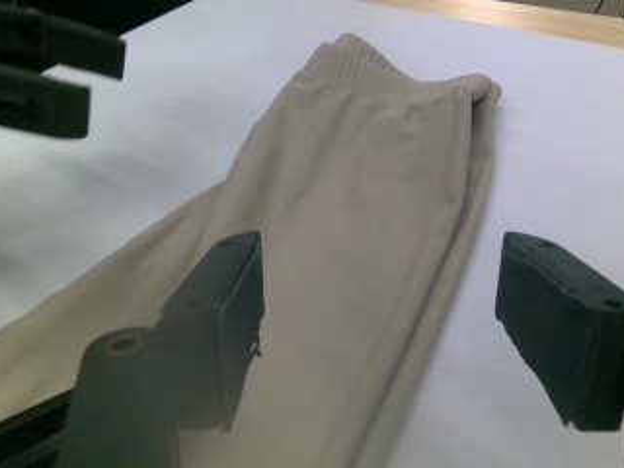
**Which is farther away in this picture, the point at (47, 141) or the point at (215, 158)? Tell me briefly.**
the point at (47, 141)

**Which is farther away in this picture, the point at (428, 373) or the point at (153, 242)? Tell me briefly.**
the point at (153, 242)

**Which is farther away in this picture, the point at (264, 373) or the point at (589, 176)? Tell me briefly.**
the point at (589, 176)

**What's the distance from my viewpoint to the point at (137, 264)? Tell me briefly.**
Its depth is about 23.0 cm.

